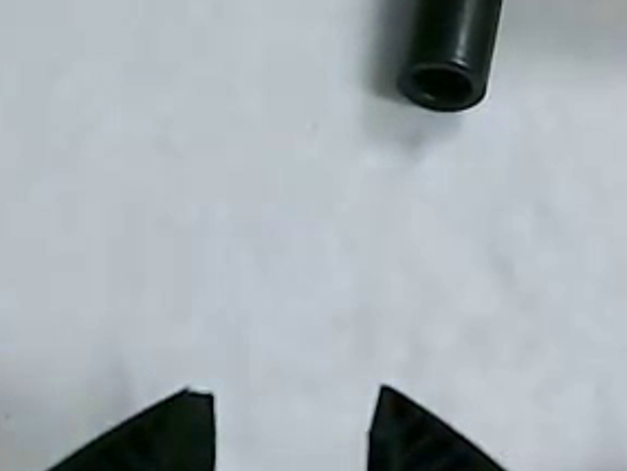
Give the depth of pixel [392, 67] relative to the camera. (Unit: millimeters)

It's roughly 216 mm from the lens.

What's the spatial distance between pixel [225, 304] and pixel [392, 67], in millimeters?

Just about 65 mm.

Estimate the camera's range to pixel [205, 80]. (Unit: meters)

Looks like 0.214 m.

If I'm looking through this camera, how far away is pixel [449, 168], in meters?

Roughly 0.205 m from the viewpoint.

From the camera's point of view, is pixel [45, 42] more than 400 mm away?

No.

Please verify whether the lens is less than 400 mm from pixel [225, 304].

Yes.

